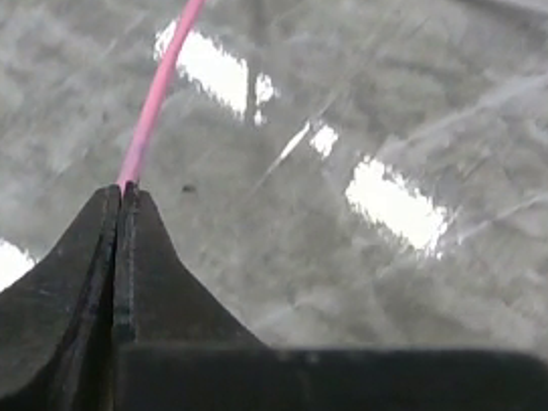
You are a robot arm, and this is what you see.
Point column 502, row 122 appears at a camera distance of 22.5 centimeters.
The vector from point column 488, row 116 to point column 502, row 122 has a length of 0.4 centimeters.
The segment joining point column 514, row 333 and point column 150, row 235 has a length of 12.4 centimeters.
The distance from point column 300, row 27 to point column 377, row 3 is 2.4 centimeters.
The range from the camera to point column 150, row 235 is 11.9 centimeters.
The camera is separated from point column 488, row 116 by 22.5 centimeters.
The camera is separated from point column 534, row 217 by 21.8 centimeters.
